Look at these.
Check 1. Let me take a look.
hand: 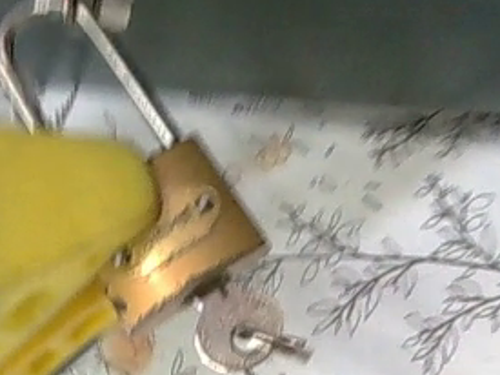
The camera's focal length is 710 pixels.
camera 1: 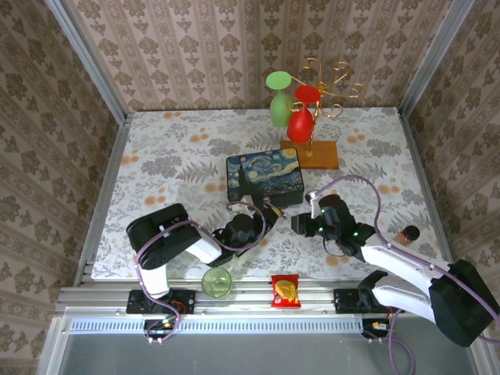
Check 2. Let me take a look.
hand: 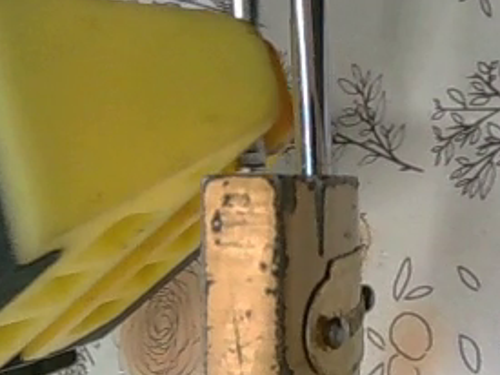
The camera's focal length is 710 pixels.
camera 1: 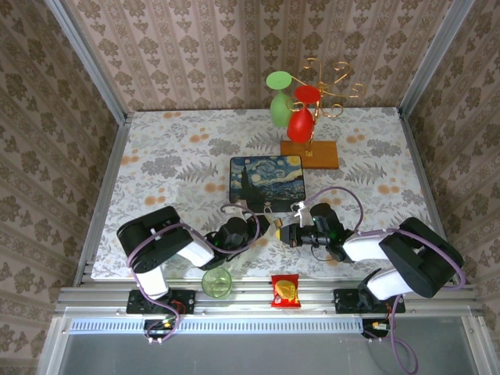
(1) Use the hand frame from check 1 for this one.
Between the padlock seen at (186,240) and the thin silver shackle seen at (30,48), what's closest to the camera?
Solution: padlock
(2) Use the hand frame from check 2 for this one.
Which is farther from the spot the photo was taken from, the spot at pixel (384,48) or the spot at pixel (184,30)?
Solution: spot at pixel (384,48)
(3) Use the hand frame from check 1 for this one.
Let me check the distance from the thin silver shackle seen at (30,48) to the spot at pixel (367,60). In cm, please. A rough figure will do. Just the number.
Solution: 12
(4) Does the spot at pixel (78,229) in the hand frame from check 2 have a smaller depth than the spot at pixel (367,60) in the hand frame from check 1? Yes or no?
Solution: yes
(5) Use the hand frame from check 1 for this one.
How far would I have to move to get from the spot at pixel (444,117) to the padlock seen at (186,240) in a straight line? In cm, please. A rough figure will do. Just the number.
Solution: 8
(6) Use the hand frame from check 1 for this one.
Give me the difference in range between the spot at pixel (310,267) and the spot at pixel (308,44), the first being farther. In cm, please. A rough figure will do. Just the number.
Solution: 3
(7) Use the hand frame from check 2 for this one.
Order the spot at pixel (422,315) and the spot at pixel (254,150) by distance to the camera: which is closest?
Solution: spot at pixel (254,150)
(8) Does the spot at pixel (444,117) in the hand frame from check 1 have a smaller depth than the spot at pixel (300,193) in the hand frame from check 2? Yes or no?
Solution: no
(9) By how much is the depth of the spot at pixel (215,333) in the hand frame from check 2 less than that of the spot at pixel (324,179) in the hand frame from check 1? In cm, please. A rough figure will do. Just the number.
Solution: 13
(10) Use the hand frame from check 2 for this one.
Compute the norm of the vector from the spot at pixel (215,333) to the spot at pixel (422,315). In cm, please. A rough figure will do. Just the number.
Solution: 7
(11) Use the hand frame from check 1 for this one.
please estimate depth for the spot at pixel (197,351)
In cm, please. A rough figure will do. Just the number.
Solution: 19
